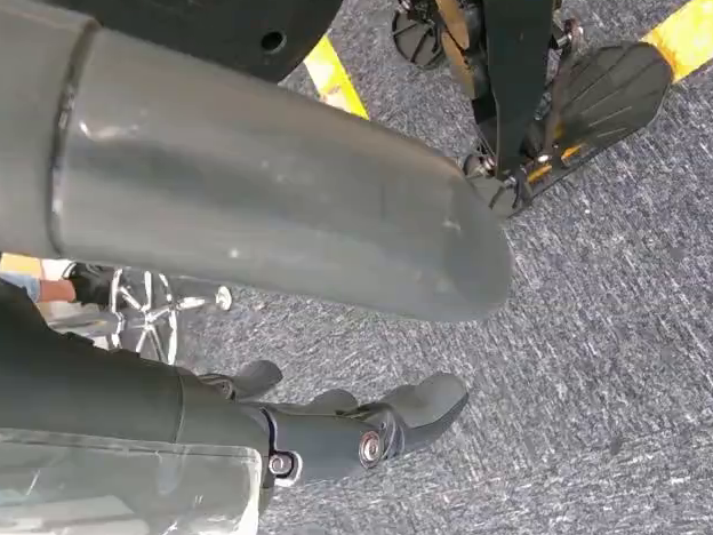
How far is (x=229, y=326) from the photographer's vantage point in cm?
97.4

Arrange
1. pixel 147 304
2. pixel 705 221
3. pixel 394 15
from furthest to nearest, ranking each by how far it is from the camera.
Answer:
pixel 147 304 → pixel 394 15 → pixel 705 221

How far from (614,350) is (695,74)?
29.0 centimetres

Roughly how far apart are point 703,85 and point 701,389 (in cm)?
30.0

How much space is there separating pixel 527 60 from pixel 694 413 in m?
0.402

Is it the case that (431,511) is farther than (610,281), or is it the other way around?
(431,511)

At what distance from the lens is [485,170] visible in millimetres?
584

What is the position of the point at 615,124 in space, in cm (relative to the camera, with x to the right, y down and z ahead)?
(26.9, -15.0, 52.6)

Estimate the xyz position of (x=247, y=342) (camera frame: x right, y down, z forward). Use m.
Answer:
(-0.211, 0.144, 0.944)

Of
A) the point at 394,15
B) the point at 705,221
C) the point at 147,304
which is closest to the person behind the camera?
the point at 705,221

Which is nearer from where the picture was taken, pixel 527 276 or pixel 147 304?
pixel 527 276

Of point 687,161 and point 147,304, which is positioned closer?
point 687,161

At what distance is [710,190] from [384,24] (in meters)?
0.468

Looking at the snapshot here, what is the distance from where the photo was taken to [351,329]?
784mm

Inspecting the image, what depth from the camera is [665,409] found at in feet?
1.732

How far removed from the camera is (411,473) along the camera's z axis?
0.728 metres

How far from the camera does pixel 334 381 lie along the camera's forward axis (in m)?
0.812

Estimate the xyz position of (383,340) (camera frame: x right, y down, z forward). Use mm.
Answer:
(39, 109, 748)

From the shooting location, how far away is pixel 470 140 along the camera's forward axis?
0.656 meters

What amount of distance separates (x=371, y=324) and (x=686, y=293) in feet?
1.315

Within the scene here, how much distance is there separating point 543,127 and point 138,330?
94.1 cm

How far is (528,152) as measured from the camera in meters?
0.552

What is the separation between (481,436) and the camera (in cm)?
65.8
